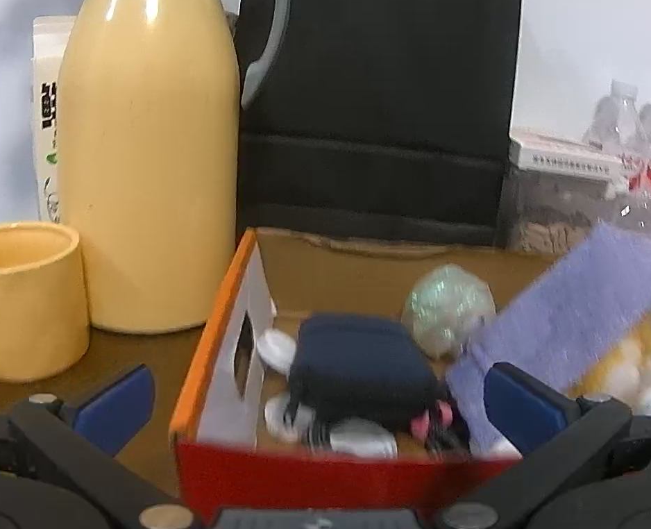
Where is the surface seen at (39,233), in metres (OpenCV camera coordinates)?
(-0.199, -0.020, 0.322)

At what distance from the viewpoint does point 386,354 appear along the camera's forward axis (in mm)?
255

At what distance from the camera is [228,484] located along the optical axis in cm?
16.3

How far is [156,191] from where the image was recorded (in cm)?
32.1

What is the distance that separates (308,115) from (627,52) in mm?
389

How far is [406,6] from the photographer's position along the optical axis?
406 mm

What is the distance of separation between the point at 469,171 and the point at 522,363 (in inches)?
9.16

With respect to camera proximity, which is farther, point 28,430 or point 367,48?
point 367,48

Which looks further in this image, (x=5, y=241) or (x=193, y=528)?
(x=5, y=241)

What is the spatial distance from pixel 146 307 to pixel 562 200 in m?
0.363

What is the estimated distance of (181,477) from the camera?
0.163m

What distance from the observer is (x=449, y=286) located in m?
0.335

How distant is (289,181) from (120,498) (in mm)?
412

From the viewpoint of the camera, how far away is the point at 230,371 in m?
0.235

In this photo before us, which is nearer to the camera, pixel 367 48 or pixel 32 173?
pixel 367 48

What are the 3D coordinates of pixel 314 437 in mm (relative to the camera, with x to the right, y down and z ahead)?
(-5, 78, 225)

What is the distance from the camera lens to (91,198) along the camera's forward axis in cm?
31.5

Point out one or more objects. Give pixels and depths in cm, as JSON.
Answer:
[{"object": "iridescent greenish ball", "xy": [448, 307], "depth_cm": 32.4}, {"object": "black paper bag", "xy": [379, 81], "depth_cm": 43.0}, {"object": "yellow mug", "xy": [8, 300], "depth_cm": 25.7}, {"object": "cardboard box", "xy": [324, 476], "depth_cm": 16.0}, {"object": "dark navy pouch", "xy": [358, 373], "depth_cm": 23.1}, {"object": "tall yellow thermos jug", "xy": [153, 157], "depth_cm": 31.4}]
